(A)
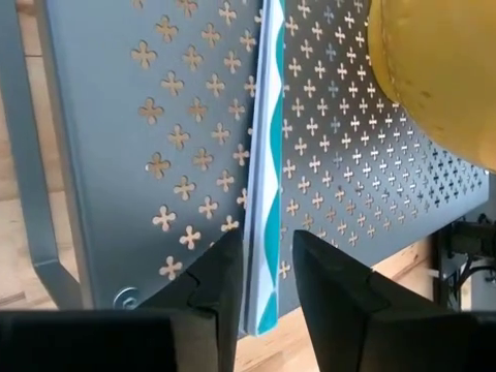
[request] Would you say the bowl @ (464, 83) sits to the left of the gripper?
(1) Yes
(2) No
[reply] 2
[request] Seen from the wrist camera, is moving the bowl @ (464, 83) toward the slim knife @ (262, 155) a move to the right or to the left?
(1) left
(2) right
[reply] 1
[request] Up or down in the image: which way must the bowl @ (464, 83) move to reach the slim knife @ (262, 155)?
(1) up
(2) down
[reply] 2
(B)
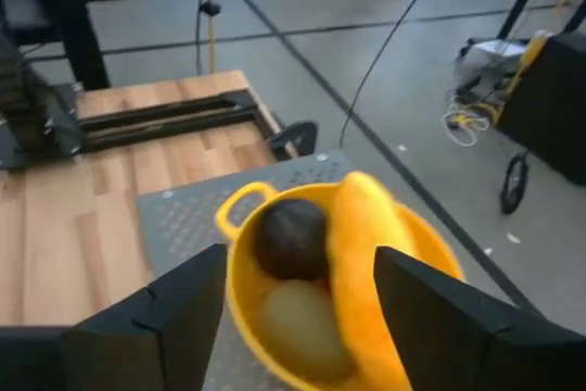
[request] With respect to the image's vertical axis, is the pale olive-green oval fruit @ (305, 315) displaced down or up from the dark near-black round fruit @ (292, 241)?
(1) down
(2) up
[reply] 1
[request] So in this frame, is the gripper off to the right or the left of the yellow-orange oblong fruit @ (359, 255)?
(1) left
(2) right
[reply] 1
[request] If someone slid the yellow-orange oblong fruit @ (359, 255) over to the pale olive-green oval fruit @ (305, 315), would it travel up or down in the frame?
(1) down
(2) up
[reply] 1
